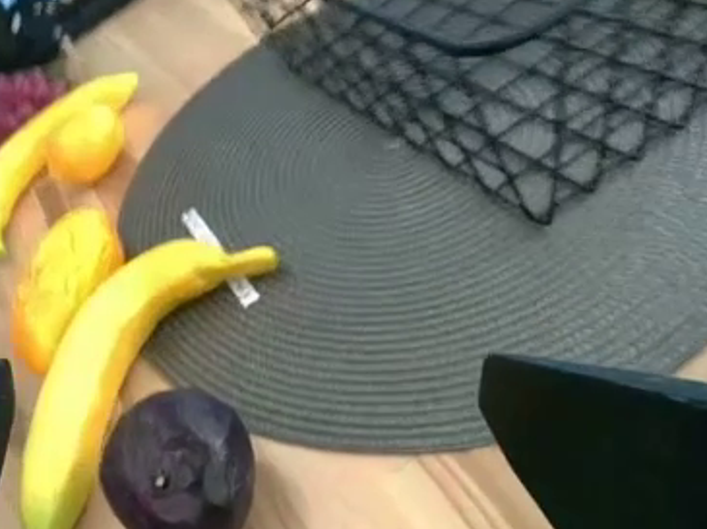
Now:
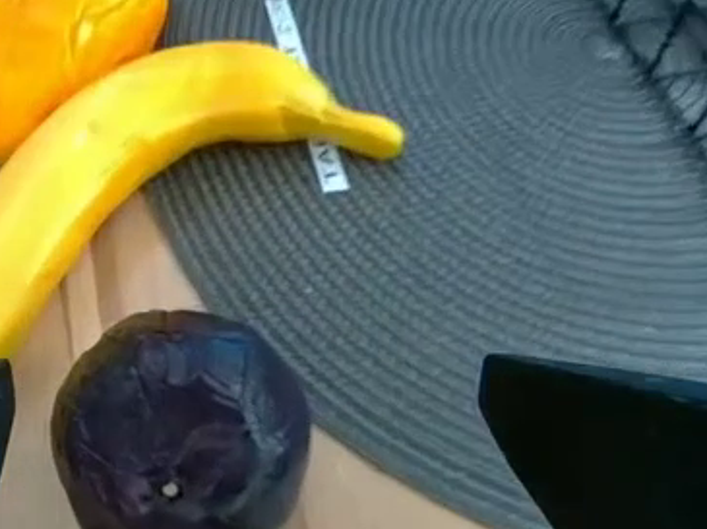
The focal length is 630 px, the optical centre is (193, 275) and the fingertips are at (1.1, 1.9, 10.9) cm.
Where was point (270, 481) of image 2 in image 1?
[226, 468]
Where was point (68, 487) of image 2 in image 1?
[120, 515]
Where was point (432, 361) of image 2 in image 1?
[340, 371]
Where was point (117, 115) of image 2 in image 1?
[101, 314]
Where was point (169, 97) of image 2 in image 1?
[128, 291]
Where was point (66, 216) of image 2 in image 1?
[91, 385]
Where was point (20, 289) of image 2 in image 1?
[75, 438]
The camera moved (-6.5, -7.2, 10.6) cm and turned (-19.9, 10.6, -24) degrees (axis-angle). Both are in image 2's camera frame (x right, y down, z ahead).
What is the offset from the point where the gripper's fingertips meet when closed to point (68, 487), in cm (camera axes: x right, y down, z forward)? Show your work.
Same point in image 1: (120, 515)
Lens distortion: small
With the camera's turn undone = (120, 515) rotated by (19.9, -10.6, 24) degrees = (-39, 223)
Shift in y = 223 - 487 = -264 px
Pixels from centre = 223 - 275 = -52 px
Depth = (focal length * move down - pixels from centre * move ahead) / shift = (630 * (-7.2) - (-52) * 10.6) / (-264) = (-4536 - (-551.2)) / (-264) = -3984.8 / (-264) = 15.1 cm
Right of the camera = (x - centre x) * depth / focal length = (68 - 193) * 15.1 / 630 = -3.0 cm
Down from the camera = (y - centre y) * depth / focal length = (487 - 275) * 15.1 / 630 = 5.1 cm
From the fingertips = (right, down, depth) - fingertips = (-3.0, 5.1, 15.1) - (1.1, 1.9, 10.9) = (-4.1, 3.2, 4.2) cm
Is that point where the fingertips would close? no
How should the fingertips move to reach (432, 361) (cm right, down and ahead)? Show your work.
Same point in image 1: (340, 371)
Lens distortion: small
With the camera's turn undone = (340, 371) rotated by (19.9, -10.6, 24) degrees = (218, 183)
Shift in x = 218 - 432 = -214 px
Pixels from centre = 218 - 193 = 25 px
Depth = (focal length * move right - pixels from centre * move ahead) / shift = (630 * (-6.5) - 25 * 10.6) / (-214) = (-4095 - 265) / (-214) = -4360 / (-214) = 20.4 cm
Right of the camera = (x - centre x) * depth / focal length = (432 - 193) * 20.4 / 630 = 7.7 cm
Down from the camera = (y - centre y) * depth / focal length = (361 - 275) * 20.4 / 630 = 2.8 cm
From the fingertips = (right, down, depth) - fingertips = (7.7, 2.8, 20.4) - (1.1, 1.9, 10.9) = (6.6, 0.9, 9.5) cm
Is that point where the fingertips would close? no
